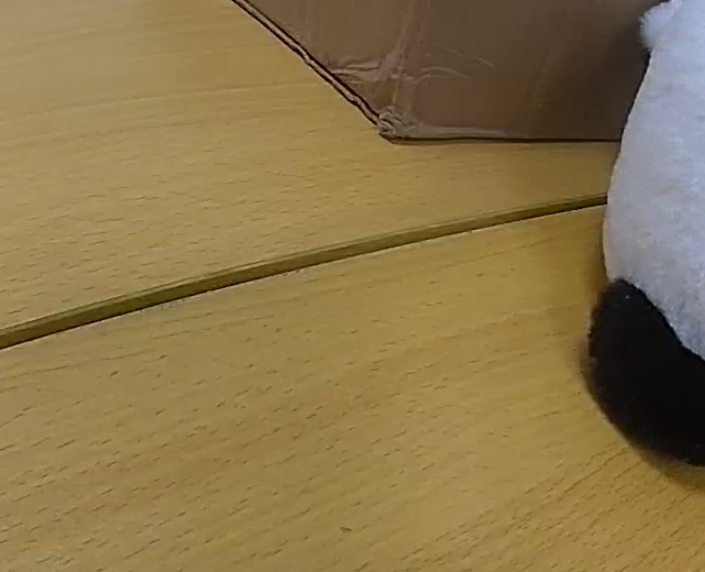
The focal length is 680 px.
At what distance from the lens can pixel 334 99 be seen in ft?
0.804

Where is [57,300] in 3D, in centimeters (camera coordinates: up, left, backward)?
(-0.2, 6.9, -14.9)

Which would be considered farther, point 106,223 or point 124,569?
point 106,223

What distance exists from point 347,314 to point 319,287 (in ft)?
0.034

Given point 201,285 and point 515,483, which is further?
point 201,285

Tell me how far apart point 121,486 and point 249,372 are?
0.039 metres

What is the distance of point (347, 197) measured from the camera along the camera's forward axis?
201 mm

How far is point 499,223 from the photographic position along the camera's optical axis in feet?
0.690

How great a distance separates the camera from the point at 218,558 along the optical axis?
114 millimetres

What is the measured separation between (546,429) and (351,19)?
14.5 cm

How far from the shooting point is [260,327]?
156 millimetres

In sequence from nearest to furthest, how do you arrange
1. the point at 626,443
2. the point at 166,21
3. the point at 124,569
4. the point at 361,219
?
the point at 124,569
the point at 626,443
the point at 361,219
the point at 166,21

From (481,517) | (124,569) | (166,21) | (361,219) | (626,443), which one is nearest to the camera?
(124,569)

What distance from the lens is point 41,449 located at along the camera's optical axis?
0.395 feet

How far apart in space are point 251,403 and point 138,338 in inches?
1.19

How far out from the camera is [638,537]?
140 mm

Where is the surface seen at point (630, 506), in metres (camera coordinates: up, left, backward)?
(-0.047, -0.068, -0.145)

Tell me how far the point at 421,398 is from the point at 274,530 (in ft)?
0.158

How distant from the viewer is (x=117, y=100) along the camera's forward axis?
22.1cm

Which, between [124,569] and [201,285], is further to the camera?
[201,285]

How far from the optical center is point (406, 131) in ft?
0.748

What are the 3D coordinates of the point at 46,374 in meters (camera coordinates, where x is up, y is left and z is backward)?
(-0.018, 0.065, -0.133)

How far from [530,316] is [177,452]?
103 mm
